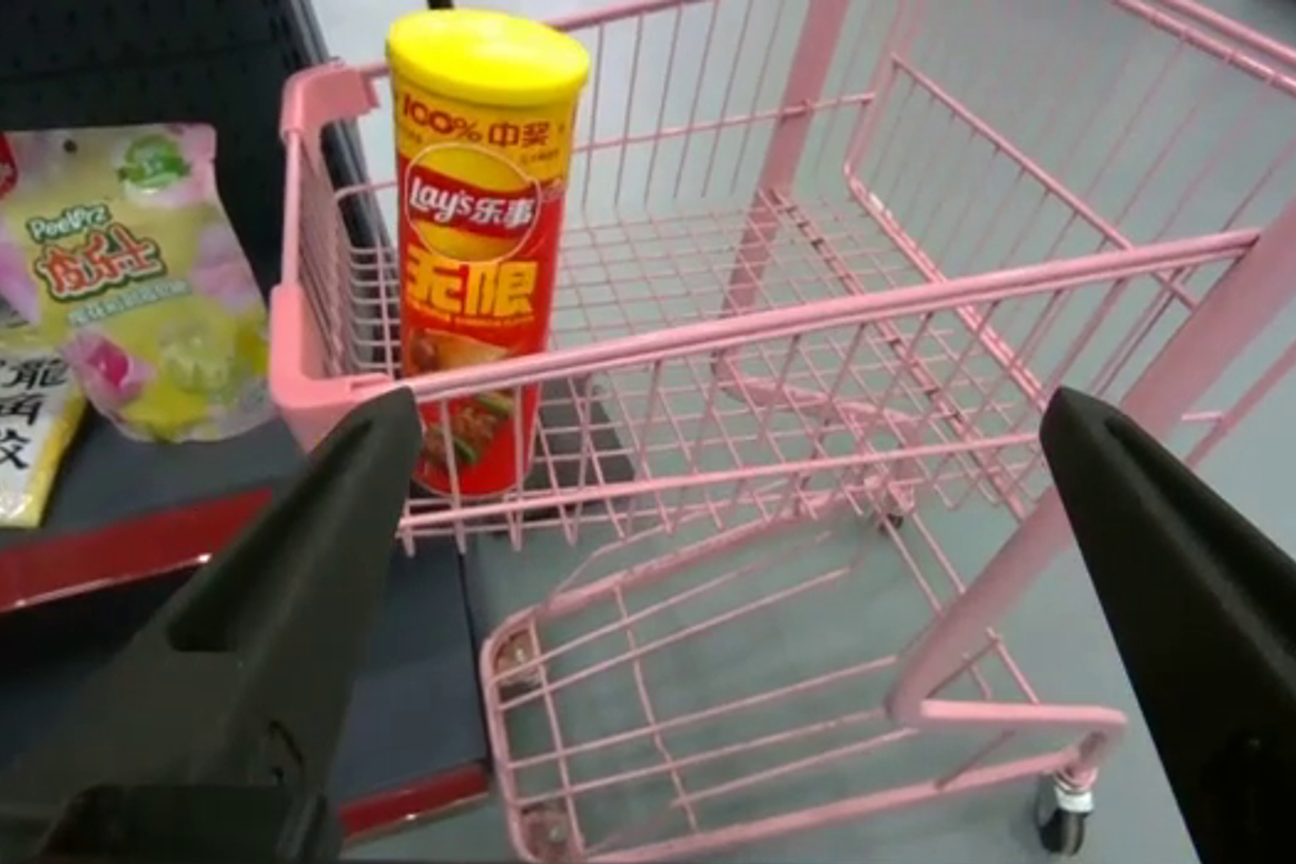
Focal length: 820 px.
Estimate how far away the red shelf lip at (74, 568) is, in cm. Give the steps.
Physical size ≈ 4.2 cm
Edges: (66, 533), (81, 593)
Size in pixels = √((81 - 66)² + (593 - 533)²) = 62 px
Distance = focal length · physical size / size in pixels = 820 · 4.2 / 62 = 55.5 cm
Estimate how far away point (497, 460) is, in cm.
38.8
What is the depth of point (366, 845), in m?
0.836
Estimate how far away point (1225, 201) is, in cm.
164.8
